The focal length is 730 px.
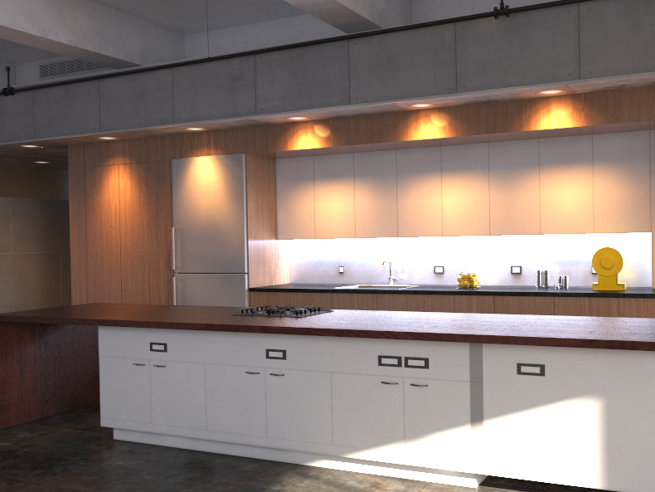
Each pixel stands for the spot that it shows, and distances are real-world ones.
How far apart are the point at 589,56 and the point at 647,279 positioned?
7.26 ft

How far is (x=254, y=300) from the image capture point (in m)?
7.68

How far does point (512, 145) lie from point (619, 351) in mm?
3311

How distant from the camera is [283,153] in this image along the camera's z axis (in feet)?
25.4

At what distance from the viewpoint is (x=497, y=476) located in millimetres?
4605

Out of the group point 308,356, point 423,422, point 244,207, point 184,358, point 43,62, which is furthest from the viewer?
point 43,62

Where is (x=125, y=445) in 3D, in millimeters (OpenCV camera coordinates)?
(-1526, 1511, 5669)

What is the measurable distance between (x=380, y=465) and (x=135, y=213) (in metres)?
4.83

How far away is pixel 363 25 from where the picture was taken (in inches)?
262

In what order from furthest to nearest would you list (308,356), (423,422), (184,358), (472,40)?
(472,40), (184,358), (308,356), (423,422)

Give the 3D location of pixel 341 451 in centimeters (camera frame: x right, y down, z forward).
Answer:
(9, 135, 480)

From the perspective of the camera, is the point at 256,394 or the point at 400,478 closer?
the point at 400,478

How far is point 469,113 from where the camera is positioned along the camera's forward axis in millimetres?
6514

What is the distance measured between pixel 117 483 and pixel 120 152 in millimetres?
4680

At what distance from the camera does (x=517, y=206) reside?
22.5 feet

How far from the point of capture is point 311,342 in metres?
4.90

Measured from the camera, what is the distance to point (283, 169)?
8130mm

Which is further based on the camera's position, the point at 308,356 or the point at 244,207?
the point at 244,207

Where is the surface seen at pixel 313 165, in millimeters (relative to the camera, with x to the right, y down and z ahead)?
(-145, -866, 7944)

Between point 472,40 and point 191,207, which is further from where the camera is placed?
point 191,207

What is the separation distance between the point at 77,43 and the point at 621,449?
6.17 metres

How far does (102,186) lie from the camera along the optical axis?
869cm

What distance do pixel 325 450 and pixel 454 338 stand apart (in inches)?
49.4
